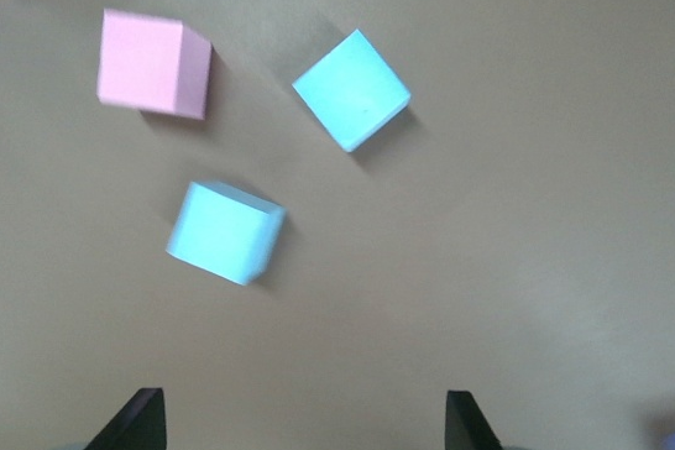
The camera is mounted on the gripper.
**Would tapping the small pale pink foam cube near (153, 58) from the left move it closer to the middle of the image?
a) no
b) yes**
b)

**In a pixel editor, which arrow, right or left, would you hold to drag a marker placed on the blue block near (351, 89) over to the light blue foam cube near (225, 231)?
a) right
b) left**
b)

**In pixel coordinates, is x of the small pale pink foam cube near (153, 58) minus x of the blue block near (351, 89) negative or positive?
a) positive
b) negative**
b)

